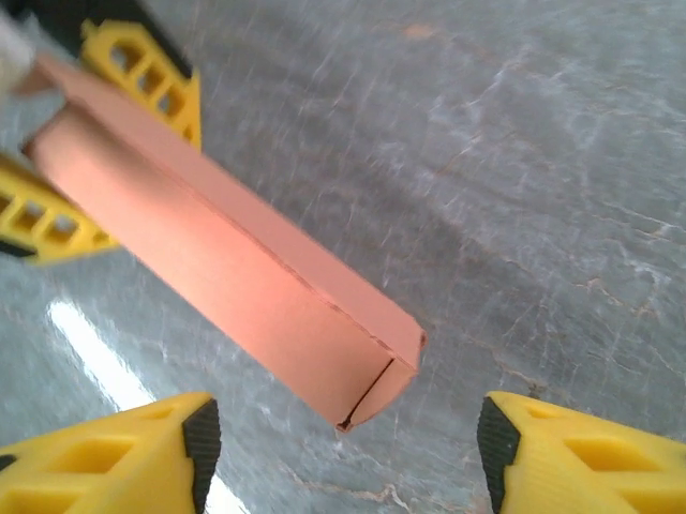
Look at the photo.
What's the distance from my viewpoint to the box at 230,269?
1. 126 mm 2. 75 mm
1. 126 mm
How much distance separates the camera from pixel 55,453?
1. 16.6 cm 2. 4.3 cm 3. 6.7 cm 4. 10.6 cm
3. 6.7 cm
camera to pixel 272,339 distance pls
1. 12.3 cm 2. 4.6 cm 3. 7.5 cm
1. 12.3 cm
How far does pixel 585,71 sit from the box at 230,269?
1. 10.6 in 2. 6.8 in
1. 10.6 in
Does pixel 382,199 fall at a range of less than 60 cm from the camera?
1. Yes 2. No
1. Yes
